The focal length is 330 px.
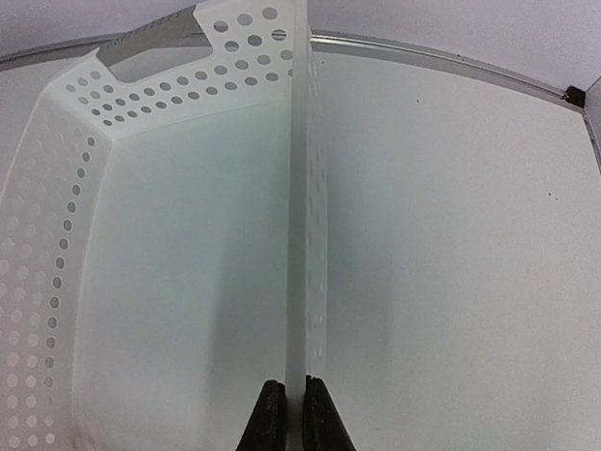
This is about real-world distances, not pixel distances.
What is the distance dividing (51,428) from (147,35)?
0.29 metres

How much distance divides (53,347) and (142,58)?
0.925ft

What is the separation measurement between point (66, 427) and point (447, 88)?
44.9 centimetres

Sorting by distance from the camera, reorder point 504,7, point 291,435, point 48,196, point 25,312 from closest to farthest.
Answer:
1. point 291,435
2. point 25,312
3. point 48,196
4. point 504,7

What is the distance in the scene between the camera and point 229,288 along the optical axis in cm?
19.4

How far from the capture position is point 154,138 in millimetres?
241

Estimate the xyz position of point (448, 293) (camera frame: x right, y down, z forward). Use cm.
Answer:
(10.7, 4.9, 22.1)

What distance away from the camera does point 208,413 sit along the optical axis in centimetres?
17.6

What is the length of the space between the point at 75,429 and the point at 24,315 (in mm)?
101

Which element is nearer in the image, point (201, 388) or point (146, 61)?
point (201, 388)

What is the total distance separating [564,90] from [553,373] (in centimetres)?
36.0

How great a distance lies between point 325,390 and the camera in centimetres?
8.4

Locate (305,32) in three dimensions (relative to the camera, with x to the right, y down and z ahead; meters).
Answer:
(0.002, -0.083, 0.127)

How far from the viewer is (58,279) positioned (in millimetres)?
200

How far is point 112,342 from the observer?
201 mm

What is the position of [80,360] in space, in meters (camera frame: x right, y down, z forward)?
(-0.167, 0.103, 0.201)

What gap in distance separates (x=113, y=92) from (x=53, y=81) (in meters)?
0.05

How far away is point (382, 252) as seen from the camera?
0.754 ft

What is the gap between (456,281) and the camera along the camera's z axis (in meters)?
0.22

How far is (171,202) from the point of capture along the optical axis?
0.22 meters

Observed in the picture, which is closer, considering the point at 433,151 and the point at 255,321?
the point at 255,321

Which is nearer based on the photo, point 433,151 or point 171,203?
point 171,203

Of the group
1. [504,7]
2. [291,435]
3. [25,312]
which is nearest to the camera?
[291,435]
